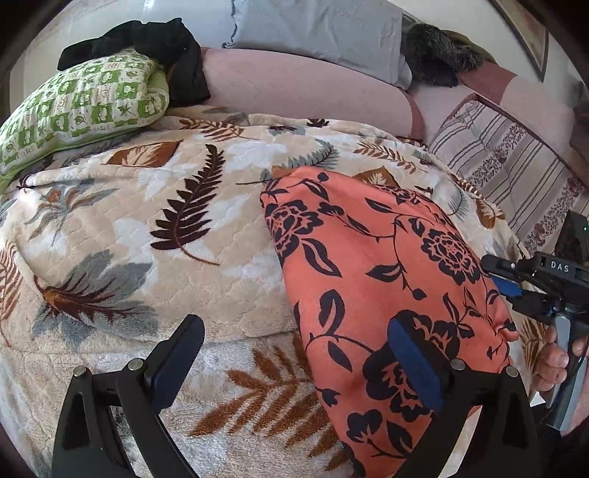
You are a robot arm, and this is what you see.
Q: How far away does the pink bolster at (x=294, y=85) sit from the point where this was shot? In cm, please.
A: 43.9
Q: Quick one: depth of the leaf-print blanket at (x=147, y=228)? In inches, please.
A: 7.7
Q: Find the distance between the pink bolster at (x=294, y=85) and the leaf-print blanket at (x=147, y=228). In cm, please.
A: 47.9
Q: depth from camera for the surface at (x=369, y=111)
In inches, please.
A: 20.4
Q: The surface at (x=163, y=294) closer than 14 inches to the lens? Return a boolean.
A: true
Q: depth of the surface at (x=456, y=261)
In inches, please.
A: 6.7
